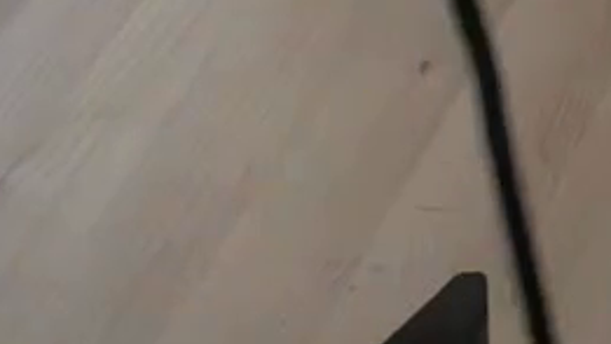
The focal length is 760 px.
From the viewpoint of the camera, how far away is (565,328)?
0.669 feet

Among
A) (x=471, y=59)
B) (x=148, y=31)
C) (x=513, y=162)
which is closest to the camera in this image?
(x=513, y=162)

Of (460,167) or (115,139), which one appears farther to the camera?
(115,139)

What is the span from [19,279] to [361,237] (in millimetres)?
112

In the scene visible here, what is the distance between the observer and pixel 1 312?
0.868ft

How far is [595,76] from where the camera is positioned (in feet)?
0.770

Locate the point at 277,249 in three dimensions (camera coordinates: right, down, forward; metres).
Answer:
(-0.007, 0.024, 0.244)

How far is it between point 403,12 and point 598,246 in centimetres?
11.0

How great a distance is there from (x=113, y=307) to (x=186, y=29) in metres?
0.105

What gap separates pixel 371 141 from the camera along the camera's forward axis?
9.85 inches

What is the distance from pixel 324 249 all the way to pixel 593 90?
10.0cm

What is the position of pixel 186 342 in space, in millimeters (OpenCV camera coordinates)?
(-34, 51, 240)

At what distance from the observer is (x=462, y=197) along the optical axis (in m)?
0.232

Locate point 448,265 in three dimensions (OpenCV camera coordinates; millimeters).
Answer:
(43, 28, 223)

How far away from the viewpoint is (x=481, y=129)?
240 mm

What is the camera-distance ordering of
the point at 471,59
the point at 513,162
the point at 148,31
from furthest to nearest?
the point at 148,31
the point at 471,59
the point at 513,162

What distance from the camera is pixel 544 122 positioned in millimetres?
233

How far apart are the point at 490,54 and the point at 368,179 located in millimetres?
59

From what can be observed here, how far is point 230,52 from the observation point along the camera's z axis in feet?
0.932

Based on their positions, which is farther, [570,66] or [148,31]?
[148,31]

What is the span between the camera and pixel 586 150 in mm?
225

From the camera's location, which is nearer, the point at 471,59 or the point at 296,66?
the point at 471,59
